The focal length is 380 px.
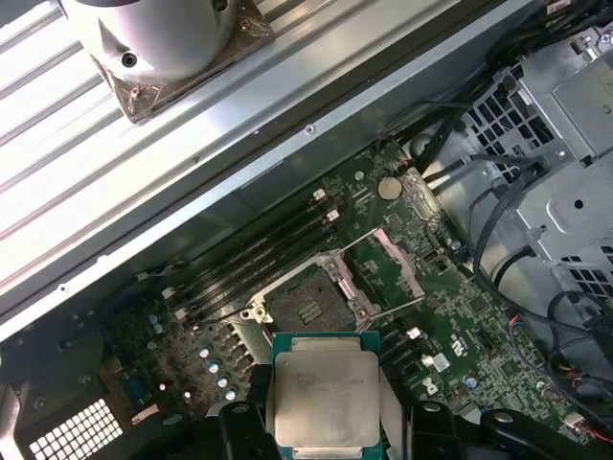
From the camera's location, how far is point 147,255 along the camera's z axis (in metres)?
0.250

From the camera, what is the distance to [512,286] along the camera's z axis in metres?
0.332

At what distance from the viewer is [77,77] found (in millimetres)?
366

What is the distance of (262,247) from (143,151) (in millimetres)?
151

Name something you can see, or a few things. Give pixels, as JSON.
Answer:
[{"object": "cpu cover", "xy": [400, 262]}]

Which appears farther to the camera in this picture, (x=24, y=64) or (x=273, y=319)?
(x=24, y=64)

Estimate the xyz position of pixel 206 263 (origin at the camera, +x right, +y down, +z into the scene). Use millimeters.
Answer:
(-83, 24, 324)

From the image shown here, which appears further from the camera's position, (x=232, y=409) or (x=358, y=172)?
(x=358, y=172)

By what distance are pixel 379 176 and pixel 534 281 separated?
0.545 feet

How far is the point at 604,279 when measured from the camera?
288mm

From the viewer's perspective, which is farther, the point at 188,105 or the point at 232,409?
the point at 188,105

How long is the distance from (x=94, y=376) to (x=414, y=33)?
29.8cm

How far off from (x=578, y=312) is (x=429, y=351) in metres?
0.142

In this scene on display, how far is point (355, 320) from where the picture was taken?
317 mm

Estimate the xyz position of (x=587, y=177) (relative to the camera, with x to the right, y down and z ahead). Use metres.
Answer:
(0.183, -0.036, 0.242)

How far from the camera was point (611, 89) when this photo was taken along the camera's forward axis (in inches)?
9.64

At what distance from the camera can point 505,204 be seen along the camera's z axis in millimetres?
257

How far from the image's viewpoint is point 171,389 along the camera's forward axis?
0.318m
